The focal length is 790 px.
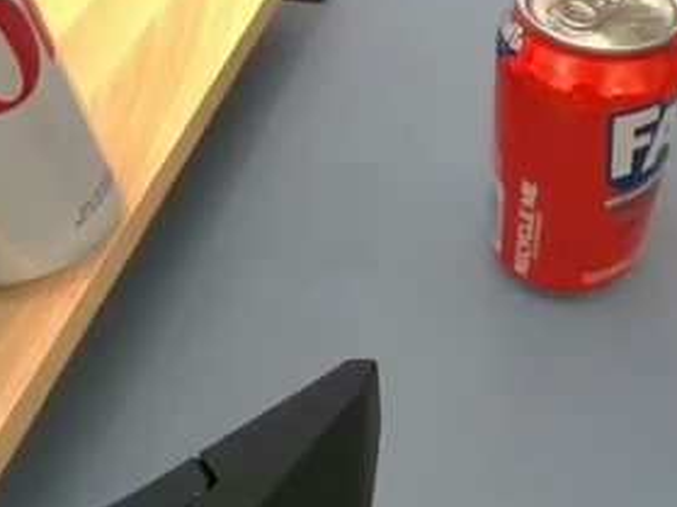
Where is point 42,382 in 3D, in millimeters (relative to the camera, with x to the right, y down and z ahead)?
(-92, 41, 270)

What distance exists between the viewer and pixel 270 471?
7.3 cm

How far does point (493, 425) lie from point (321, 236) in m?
0.114

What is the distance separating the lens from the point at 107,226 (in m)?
0.292

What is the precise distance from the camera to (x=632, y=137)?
0.758ft

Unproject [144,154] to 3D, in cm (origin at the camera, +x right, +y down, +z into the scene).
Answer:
(-7.4, -3.9, 32.6)

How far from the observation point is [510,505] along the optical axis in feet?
0.850

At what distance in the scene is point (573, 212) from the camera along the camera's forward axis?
26.1cm

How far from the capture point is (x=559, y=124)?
23.2 cm

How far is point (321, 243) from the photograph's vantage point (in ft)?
1.118

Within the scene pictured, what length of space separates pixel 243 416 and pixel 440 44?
22.7 cm

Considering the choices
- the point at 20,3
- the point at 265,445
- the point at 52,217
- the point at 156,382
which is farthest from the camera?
the point at 156,382

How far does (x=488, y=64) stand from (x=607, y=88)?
7.50 inches

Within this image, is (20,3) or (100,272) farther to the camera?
(100,272)

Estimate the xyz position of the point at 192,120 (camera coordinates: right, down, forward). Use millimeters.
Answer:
(-58, -55, 339)

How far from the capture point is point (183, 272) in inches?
13.41

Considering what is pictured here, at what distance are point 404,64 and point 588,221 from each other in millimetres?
178

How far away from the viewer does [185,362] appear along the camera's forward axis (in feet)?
1.027

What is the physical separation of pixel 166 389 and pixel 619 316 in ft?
0.575

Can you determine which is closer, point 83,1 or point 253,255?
point 253,255

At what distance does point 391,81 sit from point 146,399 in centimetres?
19.7

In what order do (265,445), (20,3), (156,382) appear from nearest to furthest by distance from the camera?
(265,445)
(20,3)
(156,382)

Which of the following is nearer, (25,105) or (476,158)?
(25,105)
